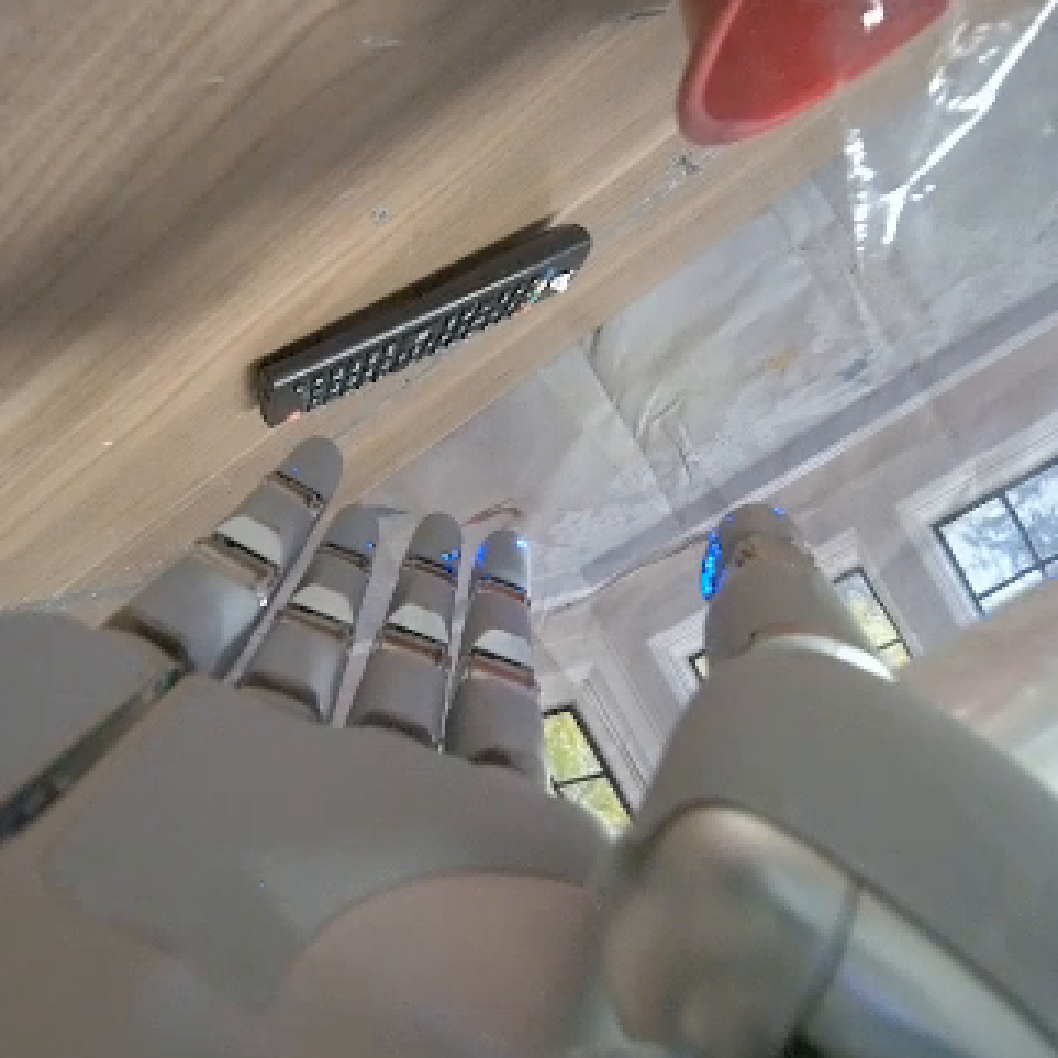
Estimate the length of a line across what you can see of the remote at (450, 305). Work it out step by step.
True size ≈ 16.5 cm
Opposite edges: (259, 399), (587, 239)
Size in the image = √((587 - 259)² + (399 - 239)²) = 365 px
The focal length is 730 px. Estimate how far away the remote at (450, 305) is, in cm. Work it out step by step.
Distance from the camera = focal length × true size / size in the image = 730 × 16.5 / 365 = 33.0 cm
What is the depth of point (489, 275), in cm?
32.2
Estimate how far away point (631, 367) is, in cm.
67.6
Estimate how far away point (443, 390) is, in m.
0.528
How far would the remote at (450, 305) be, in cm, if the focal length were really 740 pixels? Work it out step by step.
Distance from the camera = focal length × true size / size in the image = 740 × 16.5 / 365 = 33.5 cm
